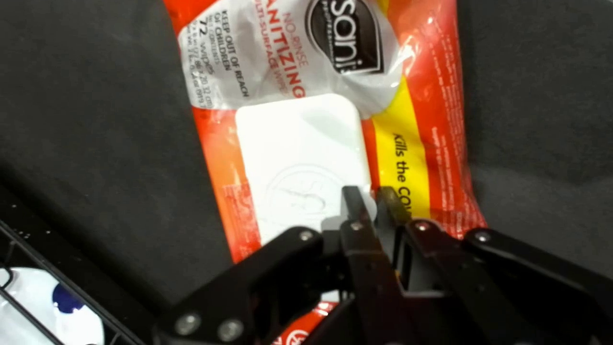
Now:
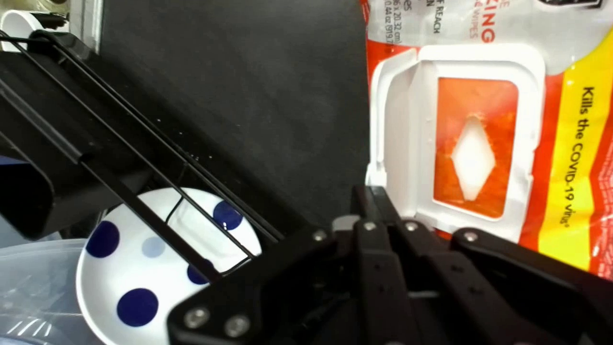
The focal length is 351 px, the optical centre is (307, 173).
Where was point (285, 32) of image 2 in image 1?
[122, 102]
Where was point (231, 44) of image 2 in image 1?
[71, 111]
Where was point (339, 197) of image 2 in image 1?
[193, 272]
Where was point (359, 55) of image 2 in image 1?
[193, 130]
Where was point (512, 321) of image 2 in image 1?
on the gripper
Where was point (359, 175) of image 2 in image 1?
[208, 250]
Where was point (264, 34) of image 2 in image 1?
[102, 103]
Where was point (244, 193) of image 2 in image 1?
[83, 274]
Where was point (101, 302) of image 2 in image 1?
out of view
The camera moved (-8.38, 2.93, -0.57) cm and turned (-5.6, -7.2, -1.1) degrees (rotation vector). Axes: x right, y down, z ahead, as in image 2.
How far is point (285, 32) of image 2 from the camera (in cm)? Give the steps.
Match in image 1: (122, 102)
Lens distortion: small
Corrected for the turn = (122, 102) rotated by (5.6, 7.2, 1.1) degrees = (173, 67)
Disparity in x = 173 - 285 = -112 px
Pixels from centre = 173 - 307 = -134 px
Depth = (focal length * move right - pixels from centre * move ahead) / disparity = (351 * (-8.38) - (-134) * (-0.57)) / (-112) = (-2941.38 - 76.38) / (-112) = -3017.76 / (-112) = 26.9 cm
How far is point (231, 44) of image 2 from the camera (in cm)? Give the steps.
Match in image 1: (71, 111)
Lens distortion: small
Corrected for the turn = (71, 111) rotated by (5.6, 7.2, 1.1) degrees = (128, 77)
Disparity in x = 128 - 231 = -103 px
Pixels from centre = 128 - 307 = -179 px
Depth = (focal length * move right - pixels from centre * move ahead) / disparity = (351 * (-8.38) - (-179) * (-0.57)) / (-103) = (-2941.38 - 102.03) / (-103) = -3043.41 / (-103) = 29.5 cm
